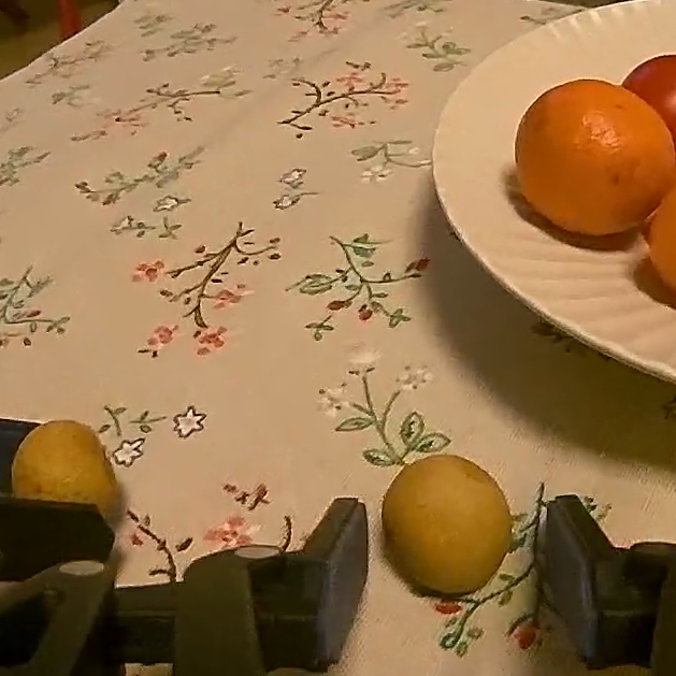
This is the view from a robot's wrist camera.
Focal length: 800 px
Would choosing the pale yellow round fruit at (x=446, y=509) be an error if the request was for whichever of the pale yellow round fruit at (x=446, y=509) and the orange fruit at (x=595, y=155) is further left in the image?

no

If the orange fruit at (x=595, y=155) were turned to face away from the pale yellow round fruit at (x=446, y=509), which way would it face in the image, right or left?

right

